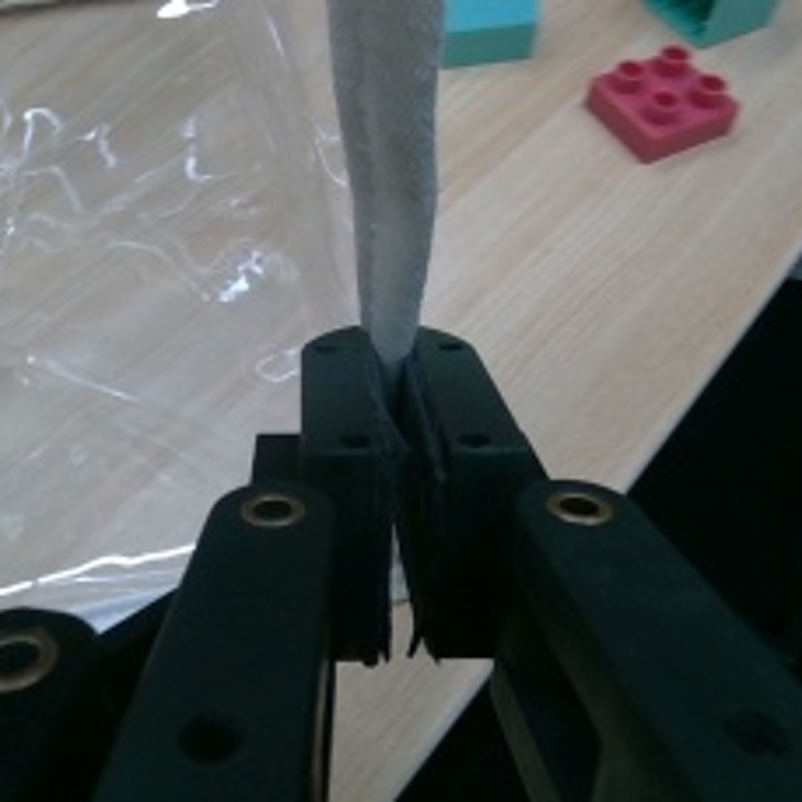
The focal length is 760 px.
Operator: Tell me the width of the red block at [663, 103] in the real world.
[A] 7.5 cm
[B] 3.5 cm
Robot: [B]
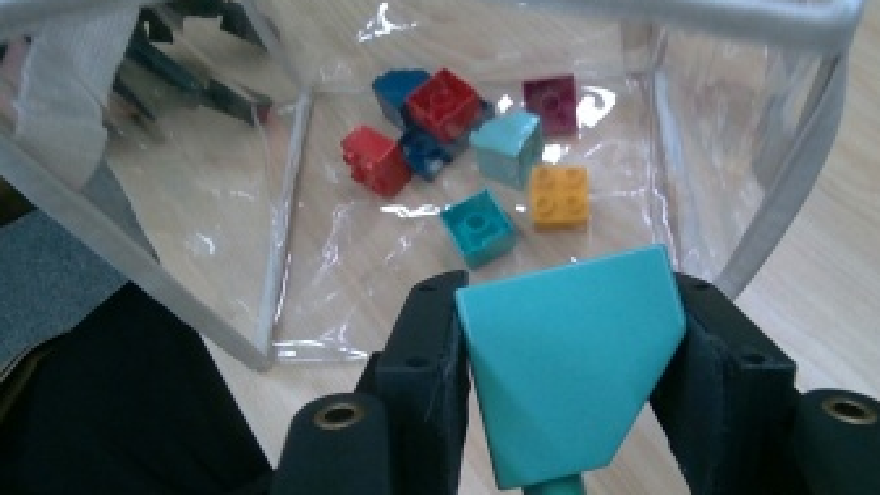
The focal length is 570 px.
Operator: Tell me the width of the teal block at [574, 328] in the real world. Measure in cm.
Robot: 2.8 cm
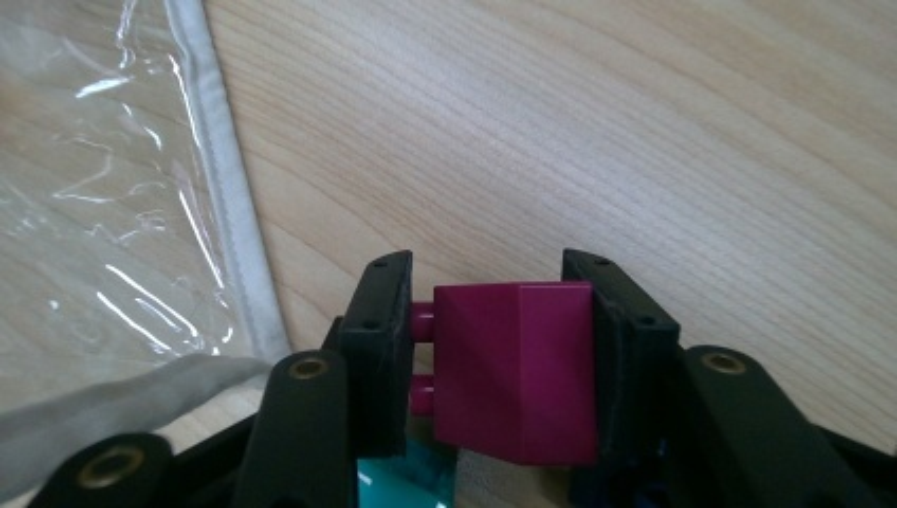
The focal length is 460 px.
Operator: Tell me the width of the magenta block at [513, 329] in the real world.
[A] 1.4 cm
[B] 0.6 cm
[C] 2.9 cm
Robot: [C]
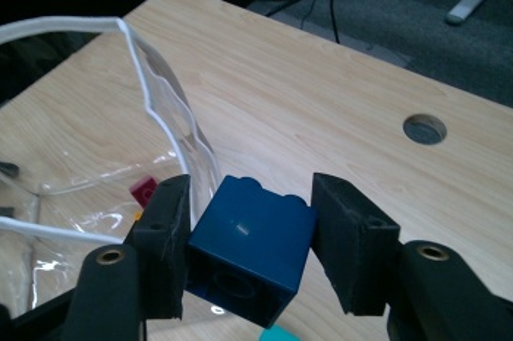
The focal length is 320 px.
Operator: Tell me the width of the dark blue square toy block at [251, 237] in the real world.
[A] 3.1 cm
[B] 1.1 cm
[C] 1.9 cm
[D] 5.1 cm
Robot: [A]
